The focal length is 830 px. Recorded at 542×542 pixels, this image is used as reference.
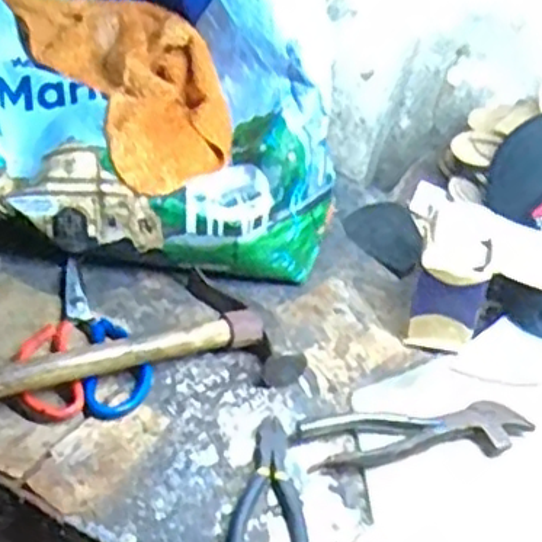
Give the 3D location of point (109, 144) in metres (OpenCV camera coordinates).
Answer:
(-0.138, -0.108, 0.708)

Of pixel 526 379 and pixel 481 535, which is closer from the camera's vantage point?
pixel 481 535

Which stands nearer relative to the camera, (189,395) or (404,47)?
(189,395)

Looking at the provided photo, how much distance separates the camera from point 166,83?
76.7 cm

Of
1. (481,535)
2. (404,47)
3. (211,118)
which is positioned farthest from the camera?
(404,47)

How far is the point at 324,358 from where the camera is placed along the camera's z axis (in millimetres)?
720

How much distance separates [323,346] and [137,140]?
0.243m

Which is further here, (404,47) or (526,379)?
(404,47)

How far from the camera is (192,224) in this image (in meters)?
0.705

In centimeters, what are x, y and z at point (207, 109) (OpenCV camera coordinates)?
(-5.8, -14.5, 75.5)

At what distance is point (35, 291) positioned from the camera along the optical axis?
28.00 inches

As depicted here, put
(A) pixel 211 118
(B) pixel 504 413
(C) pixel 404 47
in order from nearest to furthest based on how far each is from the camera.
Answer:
(B) pixel 504 413
(A) pixel 211 118
(C) pixel 404 47

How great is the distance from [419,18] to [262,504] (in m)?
0.572

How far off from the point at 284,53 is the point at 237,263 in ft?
0.604

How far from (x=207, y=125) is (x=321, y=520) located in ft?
1.174

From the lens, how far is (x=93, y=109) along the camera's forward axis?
28.95 inches

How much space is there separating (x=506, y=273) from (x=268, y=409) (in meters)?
0.227

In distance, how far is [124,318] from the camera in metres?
0.716

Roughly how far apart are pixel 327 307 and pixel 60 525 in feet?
1.047

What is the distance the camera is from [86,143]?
27.99 inches

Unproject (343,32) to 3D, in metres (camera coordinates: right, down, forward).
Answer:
(0.079, -0.261, 0.936)

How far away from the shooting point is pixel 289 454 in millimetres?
631

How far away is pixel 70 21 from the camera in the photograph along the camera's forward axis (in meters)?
0.772
